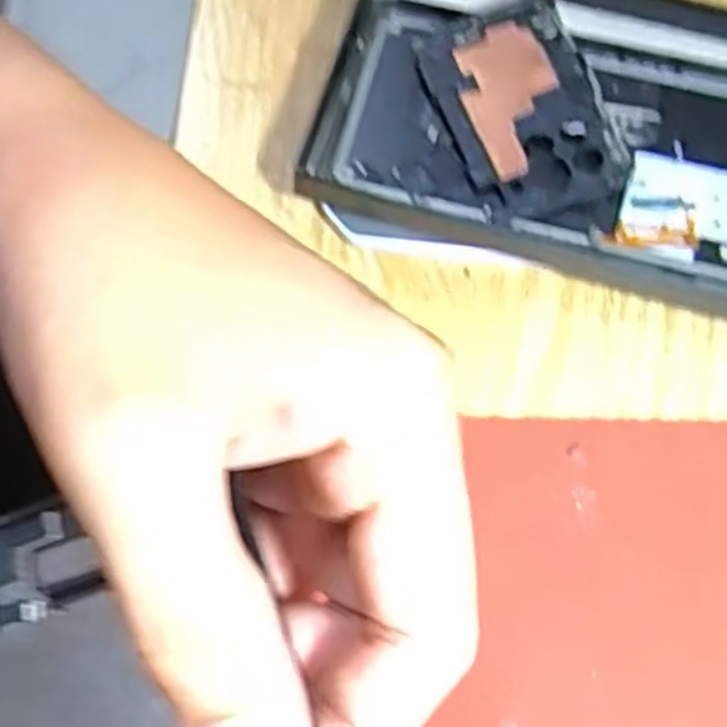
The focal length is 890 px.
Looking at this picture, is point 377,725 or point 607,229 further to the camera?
point 607,229

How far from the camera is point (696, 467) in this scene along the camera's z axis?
0.912 ft

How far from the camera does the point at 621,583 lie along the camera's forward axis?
0.873 feet

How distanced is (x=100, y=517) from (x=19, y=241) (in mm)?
49

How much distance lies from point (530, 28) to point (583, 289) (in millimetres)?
86

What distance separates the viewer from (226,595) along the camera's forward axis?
135 millimetres

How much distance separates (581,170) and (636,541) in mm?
115

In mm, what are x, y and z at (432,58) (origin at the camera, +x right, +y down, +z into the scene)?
(20, -97, 301)

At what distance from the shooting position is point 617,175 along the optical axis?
0.957 ft

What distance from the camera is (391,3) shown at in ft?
1.027

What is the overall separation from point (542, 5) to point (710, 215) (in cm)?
8.6

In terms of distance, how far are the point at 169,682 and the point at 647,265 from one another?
208 mm

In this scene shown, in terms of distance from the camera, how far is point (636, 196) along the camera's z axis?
0.293 metres

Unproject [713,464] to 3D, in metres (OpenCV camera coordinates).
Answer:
(0.103, 0.031, 0.279)

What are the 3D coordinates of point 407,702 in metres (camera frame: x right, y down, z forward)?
(0.007, 0.059, 0.151)

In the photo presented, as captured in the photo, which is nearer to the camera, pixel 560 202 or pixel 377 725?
pixel 377 725

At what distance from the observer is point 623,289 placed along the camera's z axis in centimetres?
29.5

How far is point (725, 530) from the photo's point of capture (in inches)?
10.64

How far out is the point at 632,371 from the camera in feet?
0.961
